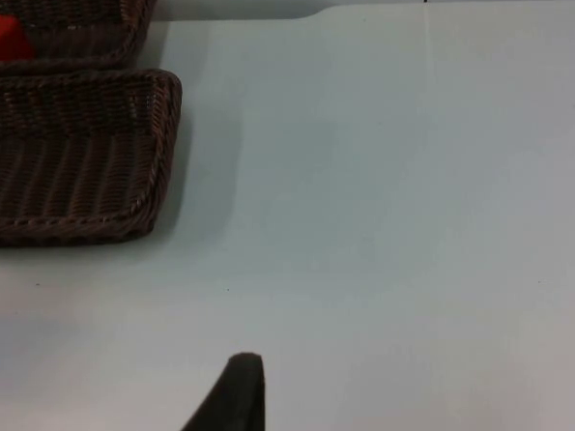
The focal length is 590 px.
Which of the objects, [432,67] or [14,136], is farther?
[432,67]

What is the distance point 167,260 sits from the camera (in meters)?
0.493

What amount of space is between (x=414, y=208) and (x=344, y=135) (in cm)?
11.2

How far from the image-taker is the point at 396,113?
593mm

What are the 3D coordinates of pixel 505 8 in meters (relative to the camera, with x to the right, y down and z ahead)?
(0.255, -0.242, 0.700)

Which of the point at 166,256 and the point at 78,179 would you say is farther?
the point at 78,179

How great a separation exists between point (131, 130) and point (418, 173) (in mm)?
279

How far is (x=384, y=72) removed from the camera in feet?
2.094

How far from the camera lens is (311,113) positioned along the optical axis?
0.603 metres

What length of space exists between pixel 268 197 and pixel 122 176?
0.136m

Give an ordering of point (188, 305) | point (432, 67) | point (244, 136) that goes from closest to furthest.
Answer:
point (188, 305), point (244, 136), point (432, 67)

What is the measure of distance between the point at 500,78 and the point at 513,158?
0.119m

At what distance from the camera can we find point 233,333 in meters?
0.442

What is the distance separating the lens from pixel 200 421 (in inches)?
3.39

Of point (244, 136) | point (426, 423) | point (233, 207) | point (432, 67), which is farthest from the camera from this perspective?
point (432, 67)

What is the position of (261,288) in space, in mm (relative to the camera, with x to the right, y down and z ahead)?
(-21, 58, 467)

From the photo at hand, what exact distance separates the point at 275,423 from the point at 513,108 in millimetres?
386

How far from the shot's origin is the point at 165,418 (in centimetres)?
40.3

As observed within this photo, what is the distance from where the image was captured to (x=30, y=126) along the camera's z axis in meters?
0.586

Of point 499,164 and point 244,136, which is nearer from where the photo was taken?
point 499,164

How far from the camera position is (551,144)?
54.8 centimetres

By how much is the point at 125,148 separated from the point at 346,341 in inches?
11.38

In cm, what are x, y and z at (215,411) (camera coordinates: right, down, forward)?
(-1.1, 3.0, 8.9)
